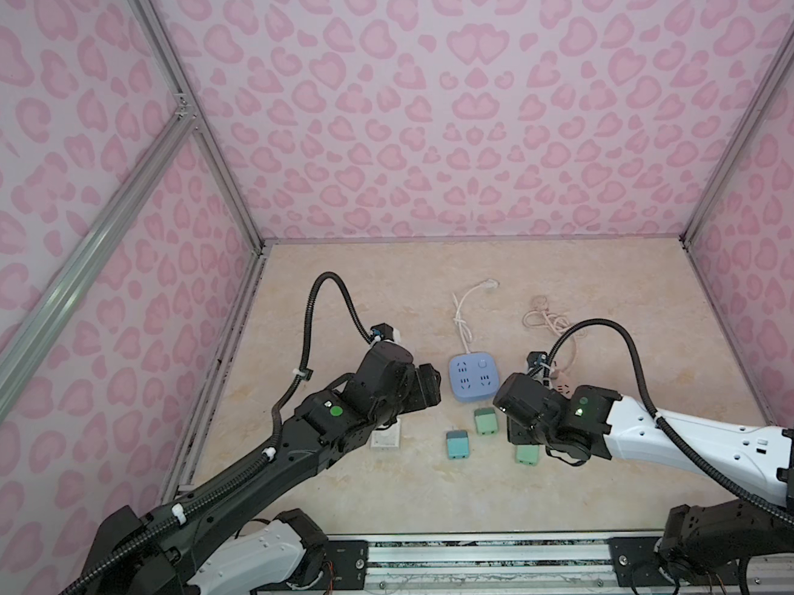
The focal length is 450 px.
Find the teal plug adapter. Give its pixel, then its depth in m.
(458, 443), 0.862 m
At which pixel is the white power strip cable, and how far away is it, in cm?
(489, 284), 111.2 cm
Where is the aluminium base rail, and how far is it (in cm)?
(528, 570), 75.4 cm
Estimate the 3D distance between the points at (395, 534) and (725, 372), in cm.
75.7
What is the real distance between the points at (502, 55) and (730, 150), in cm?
57.8
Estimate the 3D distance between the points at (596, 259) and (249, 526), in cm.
98.0
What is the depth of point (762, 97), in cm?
93.6
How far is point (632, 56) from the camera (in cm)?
90.6
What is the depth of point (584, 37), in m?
0.878
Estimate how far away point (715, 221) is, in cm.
116.7
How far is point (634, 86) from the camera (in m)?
0.948
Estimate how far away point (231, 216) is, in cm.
115.8
